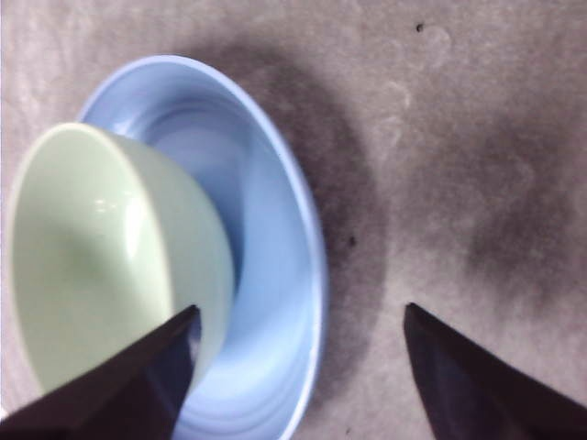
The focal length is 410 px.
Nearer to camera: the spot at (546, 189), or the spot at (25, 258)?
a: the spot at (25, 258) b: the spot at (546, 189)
b
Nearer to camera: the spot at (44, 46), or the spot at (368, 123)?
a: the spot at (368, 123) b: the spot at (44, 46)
a
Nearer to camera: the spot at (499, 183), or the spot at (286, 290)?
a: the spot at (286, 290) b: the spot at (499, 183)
b
